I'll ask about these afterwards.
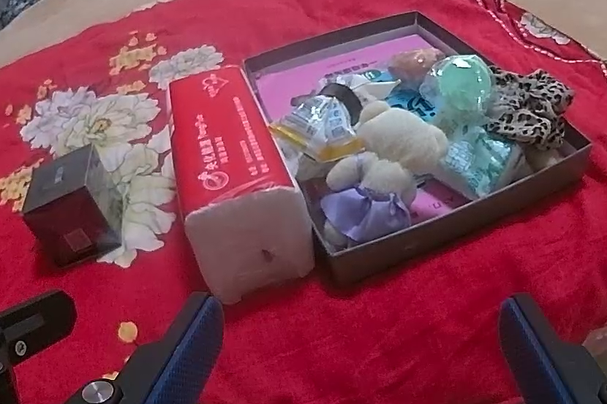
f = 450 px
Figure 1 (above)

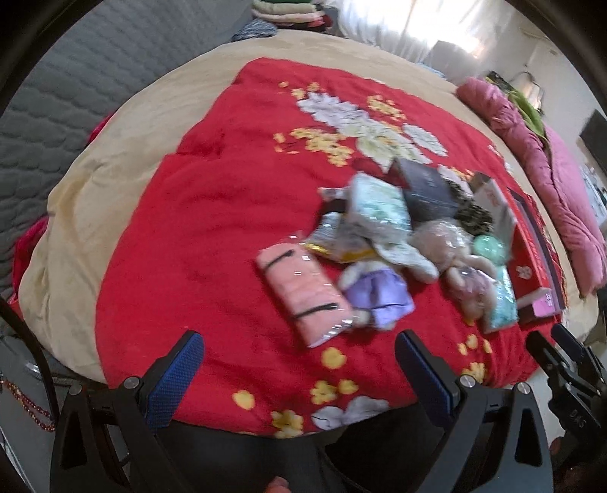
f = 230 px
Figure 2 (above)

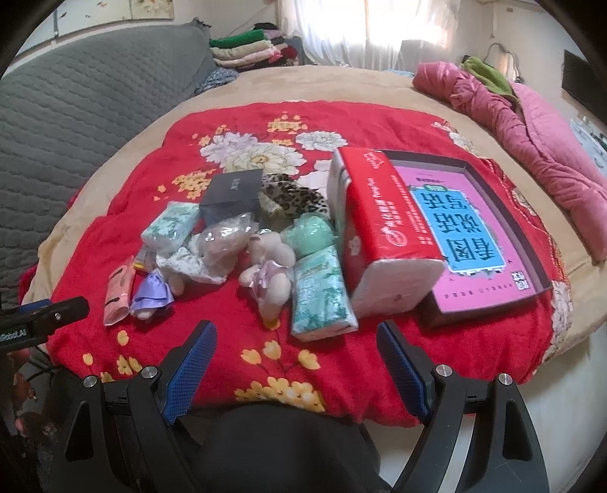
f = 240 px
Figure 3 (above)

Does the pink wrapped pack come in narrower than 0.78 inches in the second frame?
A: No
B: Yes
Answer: A
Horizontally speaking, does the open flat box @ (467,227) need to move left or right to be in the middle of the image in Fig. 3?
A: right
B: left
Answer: B
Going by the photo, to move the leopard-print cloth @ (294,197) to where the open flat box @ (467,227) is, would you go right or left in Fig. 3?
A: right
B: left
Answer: A
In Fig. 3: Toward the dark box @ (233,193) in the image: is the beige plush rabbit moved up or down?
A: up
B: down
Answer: A
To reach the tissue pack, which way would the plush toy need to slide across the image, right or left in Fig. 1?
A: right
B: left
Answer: B
